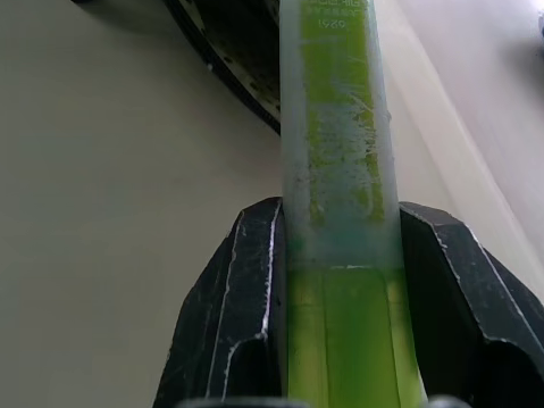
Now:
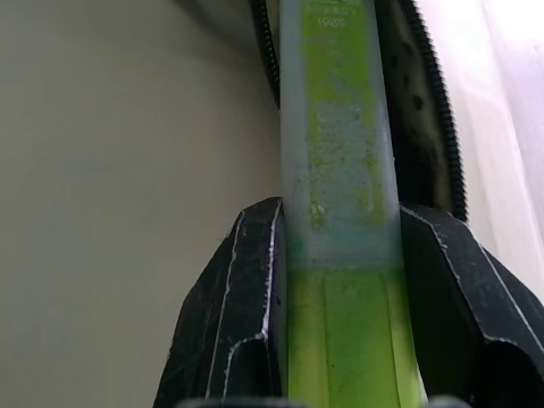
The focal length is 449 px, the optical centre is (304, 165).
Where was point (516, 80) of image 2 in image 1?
[419, 10]
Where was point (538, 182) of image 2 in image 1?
[459, 90]
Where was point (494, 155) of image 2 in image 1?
[411, 76]
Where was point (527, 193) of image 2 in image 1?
[450, 101]
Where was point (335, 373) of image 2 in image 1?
moved
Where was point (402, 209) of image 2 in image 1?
on the gripper
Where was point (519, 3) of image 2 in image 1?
out of view
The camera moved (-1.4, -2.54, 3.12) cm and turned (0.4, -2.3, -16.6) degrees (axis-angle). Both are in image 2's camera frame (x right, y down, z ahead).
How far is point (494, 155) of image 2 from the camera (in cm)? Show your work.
In image 1: (411, 76)
Lens distortion: small
With the camera's turn undone = (411, 76) rotated by (-0.4, 2.3, 16.6) degrees = (451, 115)
Shift in x = 451 - 494 = -43 px
Pixels from centre = 451 - 304 = 147 px
Depth = (focal length * move right - pixels from centre * move ahead) / shift = (449 * (-1.4) - 147 * 3.12) / (-43) = (-628.6 - 458.64) / (-43) = -1087.24 / (-43) = 25.3 cm
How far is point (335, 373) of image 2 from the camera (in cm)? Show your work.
In image 1: it moved, so can't triangulate
Depth by eye ≈ 7.7 cm
